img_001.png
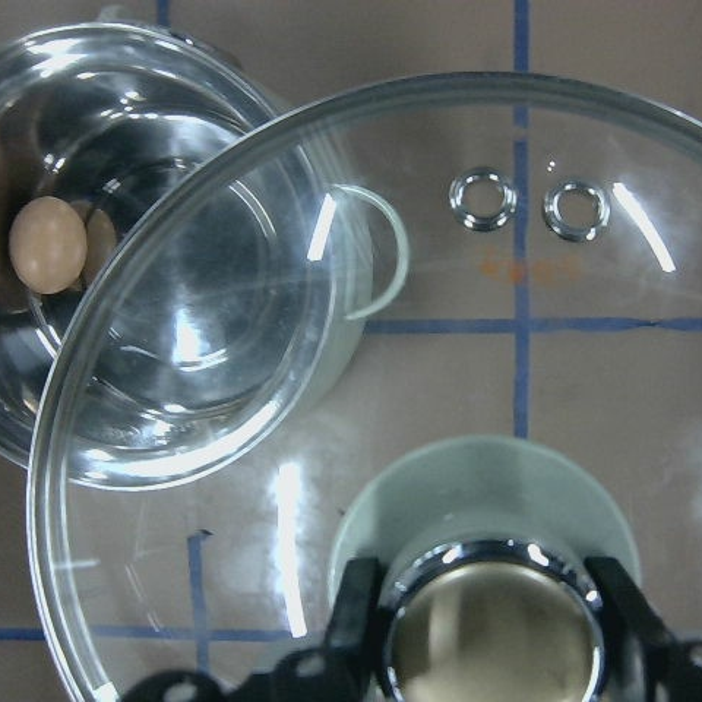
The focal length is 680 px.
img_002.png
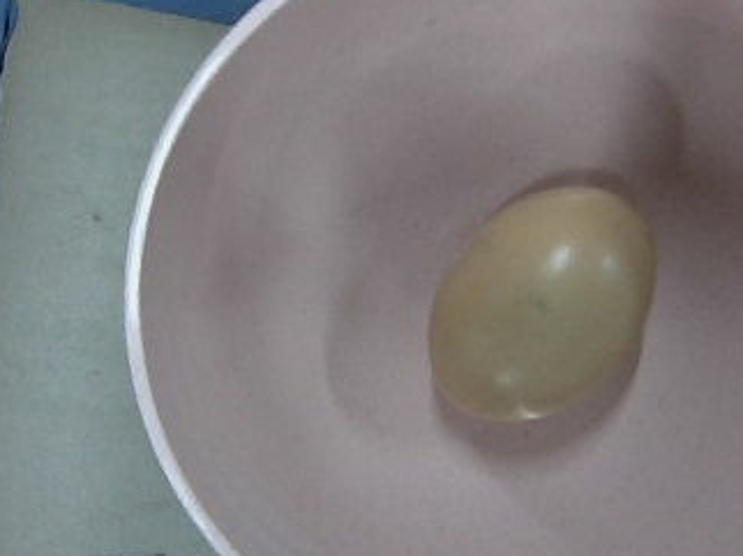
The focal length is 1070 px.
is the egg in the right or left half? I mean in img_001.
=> left
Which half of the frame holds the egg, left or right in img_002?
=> right
